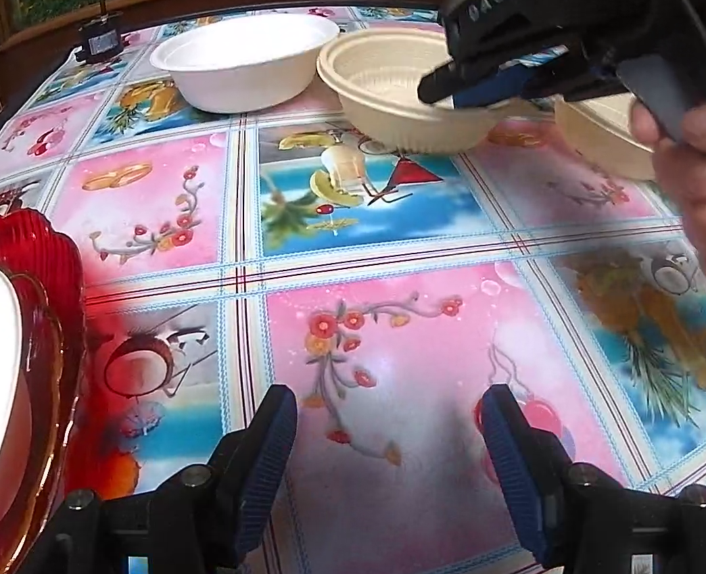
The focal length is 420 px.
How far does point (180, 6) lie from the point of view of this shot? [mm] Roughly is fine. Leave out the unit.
957

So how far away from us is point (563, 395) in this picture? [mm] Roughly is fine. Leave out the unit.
153

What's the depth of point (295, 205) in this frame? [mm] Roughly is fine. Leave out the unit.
225

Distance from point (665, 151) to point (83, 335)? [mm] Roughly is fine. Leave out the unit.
202

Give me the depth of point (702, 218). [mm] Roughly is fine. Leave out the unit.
98

